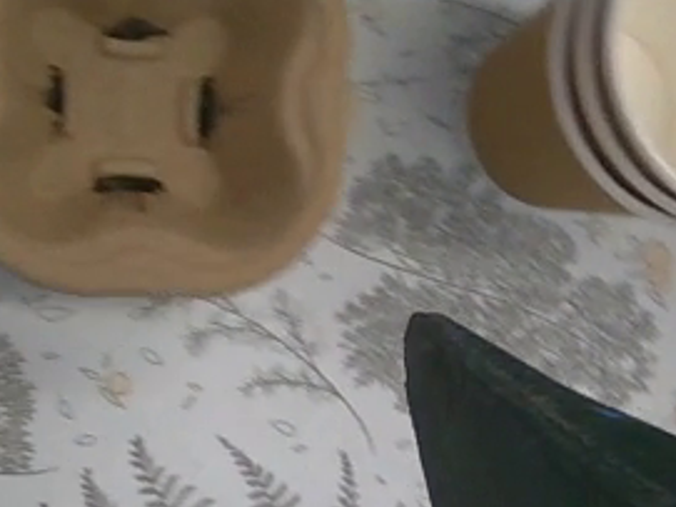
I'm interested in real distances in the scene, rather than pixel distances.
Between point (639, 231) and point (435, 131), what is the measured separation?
0.284ft

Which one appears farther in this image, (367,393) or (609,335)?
(609,335)

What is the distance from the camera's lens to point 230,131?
0.918 ft

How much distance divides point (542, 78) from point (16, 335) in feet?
0.592

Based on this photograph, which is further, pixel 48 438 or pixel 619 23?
pixel 48 438

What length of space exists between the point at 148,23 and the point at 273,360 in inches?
4.88

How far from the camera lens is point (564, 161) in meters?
0.287

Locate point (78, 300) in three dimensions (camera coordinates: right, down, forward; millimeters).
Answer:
(-86, 16, 319)

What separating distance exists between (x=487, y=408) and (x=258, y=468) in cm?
23.1

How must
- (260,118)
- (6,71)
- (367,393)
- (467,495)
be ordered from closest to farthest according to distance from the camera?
(467,495), (6,71), (260,118), (367,393)

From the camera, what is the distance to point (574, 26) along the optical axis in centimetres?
26.4

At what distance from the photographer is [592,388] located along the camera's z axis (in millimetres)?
376

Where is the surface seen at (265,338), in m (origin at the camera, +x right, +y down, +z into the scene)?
(-0.025, 0.029, 0.338)

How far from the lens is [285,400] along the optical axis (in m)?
0.340

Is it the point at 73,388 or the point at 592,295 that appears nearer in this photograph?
the point at 73,388

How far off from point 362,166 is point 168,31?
0.309 ft

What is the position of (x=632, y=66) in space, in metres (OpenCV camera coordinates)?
(0.070, -0.045, 0.249)

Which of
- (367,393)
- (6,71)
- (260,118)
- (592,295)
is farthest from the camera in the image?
(592,295)

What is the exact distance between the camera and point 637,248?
383 mm

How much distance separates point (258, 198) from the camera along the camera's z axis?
0.272 meters

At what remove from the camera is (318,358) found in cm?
34.4

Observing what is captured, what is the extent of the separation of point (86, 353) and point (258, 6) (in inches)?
5.06

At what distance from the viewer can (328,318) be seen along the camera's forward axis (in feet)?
1.133
